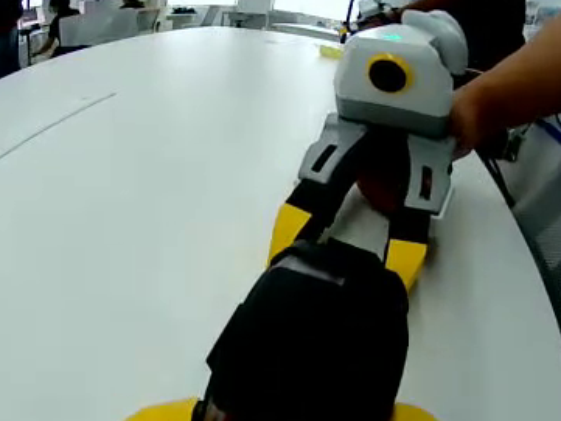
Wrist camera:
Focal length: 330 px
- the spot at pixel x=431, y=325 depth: 173 mm
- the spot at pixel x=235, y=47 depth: 939 mm
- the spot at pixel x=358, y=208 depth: 262 mm
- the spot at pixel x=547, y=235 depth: 270 mm
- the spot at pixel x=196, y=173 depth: 272 mm
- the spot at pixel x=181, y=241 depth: 202 mm
